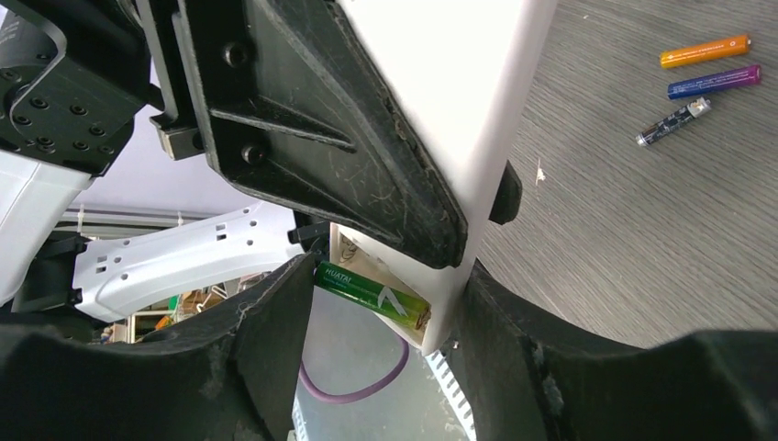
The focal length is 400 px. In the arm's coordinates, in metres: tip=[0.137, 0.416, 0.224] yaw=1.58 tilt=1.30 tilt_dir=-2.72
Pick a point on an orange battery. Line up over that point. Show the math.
Orange battery: at (730, 46)
Spot straight below the gripper: (640, 283)
Gap right in the image ≈ 0.069 m
Gap up in the image ≈ 0.131 m
Image right, in the arm's axes = (cos(yaw), sin(yaw)) = (cos(1.58), sin(1.58)) = (-0.009, 1.000)
Image up, in the arm's axes = (-sin(yaw), cos(yaw)) = (-1.000, -0.009)
Move = gap right · image right + gap up · image up = 0.069 · (-0.009, 1.000) + 0.131 · (-1.000, -0.009) = (-0.132, 0.068) m
Goal = tip + move = (0.137, 0.416) + (-0.132, 0.068) = (0.005, 0.484) m
Length of the move = √((-0.132)² + 0.068²) = 0.148 m
Already lined up (within 0.02 m)? 0.148 ≥ 0.02, so no
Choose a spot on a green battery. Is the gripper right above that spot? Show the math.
Green battery: at (401, 307)
Spot straight below the gripper: (640, 283)
Gap right in the image ≈ 0.017 m (as if seen from straight overhead; perspective puts the point's pixel left of the landing spot)
Gap up in the image ≈ -0.015 m
Image right, in the arm's axes = (cos(yaw), sin(yaw)) = (cos(1.58), sin(1.58)) = (-0.009, 1.000)
Image up, in the arm's axes = (-sin(yaw), cos(yaw)) = (-1.000, -0.009)
Move = gap right · image right + gap up · image up = 0.017 · (-0.009, 1.000) + (-0.015) · (-1.000, -0.009) = (0.015, 0.017) m
Goal = tip + move = (0.137, 0.416) + (0.015, 0.017) = (0.152, 0.433) m
Length of the move = √(0.015² + 0.017²) = 0.023 m
Lined up (within 0.02 m)? 0.023 ≥ 0.02, so no
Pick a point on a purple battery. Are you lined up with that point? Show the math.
Purple battery: at (741, 77)
Spot straight below the gripper: (640, 283)
Gap right in the image ≈ 0.072 m
Gap up in the image ≈ 0.111 m
Image right, in the arm's axes = (cos(yaw), sin(yaw)) = (cos(1.58), sin(1.58)) = (-0.009, 1.000)
Image up, in the arm's axes = (-sin(yaw), cos(yaw)) = (-1.000, -0.009)
Move = gap right · image right + gap up · image up = 0.072 · (-0.009, 1.000) + 0.111 · (-1.000, -0.009) = (-0.112, 0.071) m
Goal = tip + move = (0.137, 0.416) + (-0.112, 0.071) = (0.025, 0.487) m
Length of the move = √((-0.112)² + 0.071²) = 0.133 m
Lined up (within 0.02 m)? 0.133 ≥ 0.02, so no
